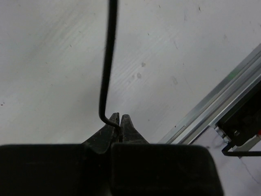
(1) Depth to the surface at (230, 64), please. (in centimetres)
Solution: approx. 23.3 centimetres
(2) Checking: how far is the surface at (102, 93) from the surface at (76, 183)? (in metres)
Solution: approx. 0.174 metres
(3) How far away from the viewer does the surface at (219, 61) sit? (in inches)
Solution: approx. 9.0 inches
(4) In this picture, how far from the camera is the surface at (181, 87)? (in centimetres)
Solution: approx. 22.9 centimetres
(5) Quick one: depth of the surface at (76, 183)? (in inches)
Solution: approx. 1.5 inches
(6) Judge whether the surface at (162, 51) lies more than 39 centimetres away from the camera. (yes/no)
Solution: no
